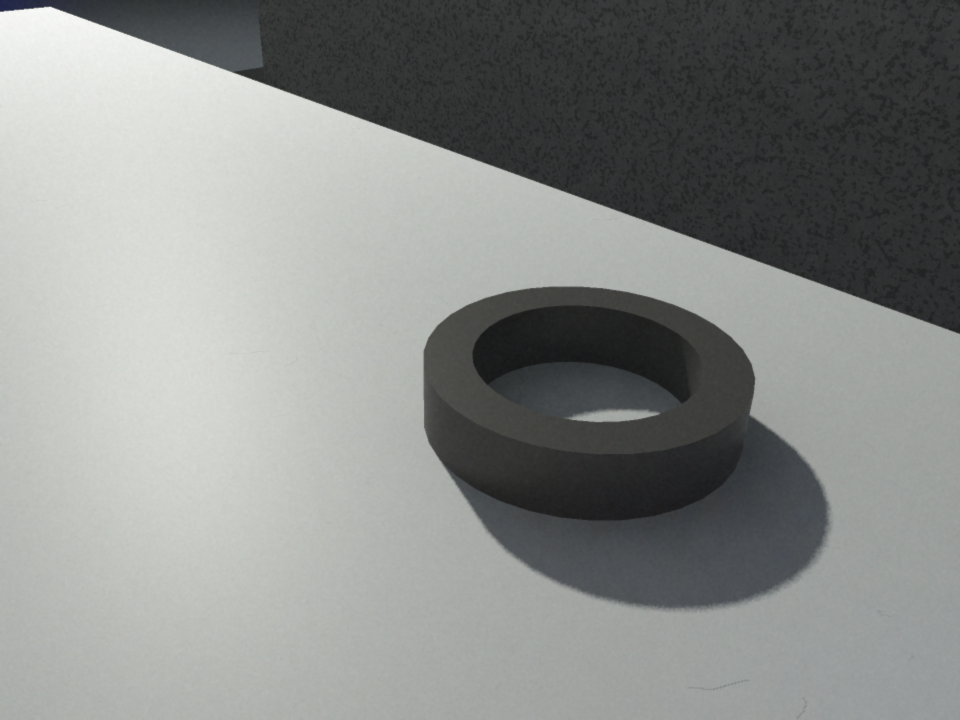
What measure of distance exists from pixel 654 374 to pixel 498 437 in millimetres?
93

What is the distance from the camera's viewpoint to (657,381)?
0.337 metres

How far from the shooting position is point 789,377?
34.4 cm

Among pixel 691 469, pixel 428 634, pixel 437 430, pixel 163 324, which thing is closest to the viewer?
pixel 428 634

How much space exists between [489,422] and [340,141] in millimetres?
360

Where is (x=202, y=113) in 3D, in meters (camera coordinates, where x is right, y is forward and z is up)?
(-0.190, 0.629, 0.168)

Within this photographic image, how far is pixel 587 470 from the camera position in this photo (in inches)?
10.29

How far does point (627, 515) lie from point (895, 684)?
8.1cm

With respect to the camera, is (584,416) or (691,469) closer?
(691,469)

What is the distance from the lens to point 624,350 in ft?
1.121

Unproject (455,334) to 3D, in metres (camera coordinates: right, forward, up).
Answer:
(-0.008, 0.316, 0.009)

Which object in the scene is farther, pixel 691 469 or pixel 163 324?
pixel 163 324

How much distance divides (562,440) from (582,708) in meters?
0.077

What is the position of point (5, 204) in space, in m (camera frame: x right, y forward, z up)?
(-0.245, 0.476, 0.080)

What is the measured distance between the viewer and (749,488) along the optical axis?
0.936ft

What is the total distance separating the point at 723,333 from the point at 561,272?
0.113m

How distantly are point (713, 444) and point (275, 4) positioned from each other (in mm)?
993

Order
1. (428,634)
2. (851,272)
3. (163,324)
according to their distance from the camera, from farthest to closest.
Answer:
(851,272), (163,324), (428,634)

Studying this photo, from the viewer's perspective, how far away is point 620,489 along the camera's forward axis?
26.5 centimetres

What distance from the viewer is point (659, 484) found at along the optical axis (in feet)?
0.875

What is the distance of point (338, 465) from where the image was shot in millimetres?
290

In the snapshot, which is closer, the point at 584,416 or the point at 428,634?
the point at 428,634

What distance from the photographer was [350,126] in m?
0.611
